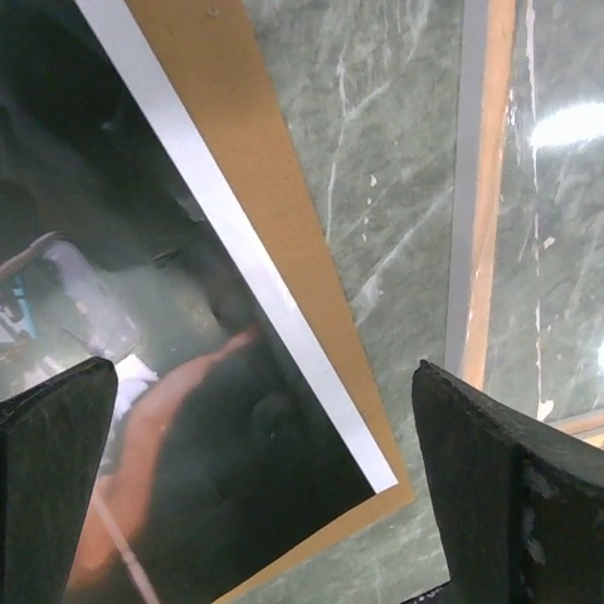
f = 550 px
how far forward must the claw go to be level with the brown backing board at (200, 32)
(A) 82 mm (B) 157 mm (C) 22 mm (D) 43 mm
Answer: (B) 157 mm
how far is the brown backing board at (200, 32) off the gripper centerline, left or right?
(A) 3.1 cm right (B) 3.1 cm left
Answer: (B) 3.1 cm left
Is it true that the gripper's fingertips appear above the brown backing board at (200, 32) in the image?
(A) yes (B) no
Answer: (B) no
